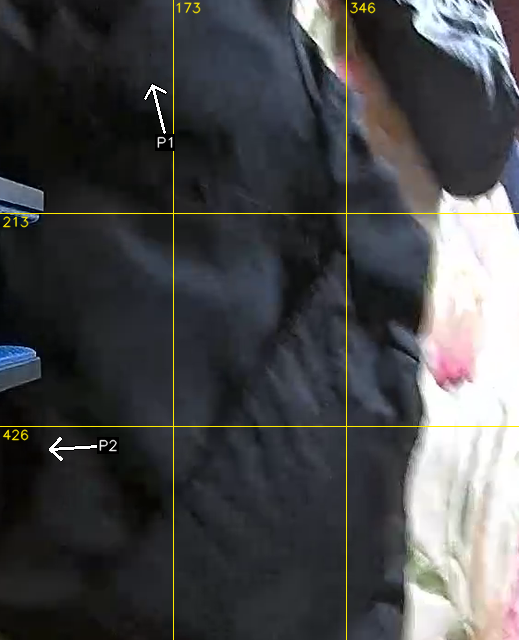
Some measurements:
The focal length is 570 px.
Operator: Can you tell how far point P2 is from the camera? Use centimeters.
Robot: About 12.4 centimetres.
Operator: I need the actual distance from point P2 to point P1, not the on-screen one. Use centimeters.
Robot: About 9.4 centimetres.
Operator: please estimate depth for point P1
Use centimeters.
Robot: About 13.7 centimetres.
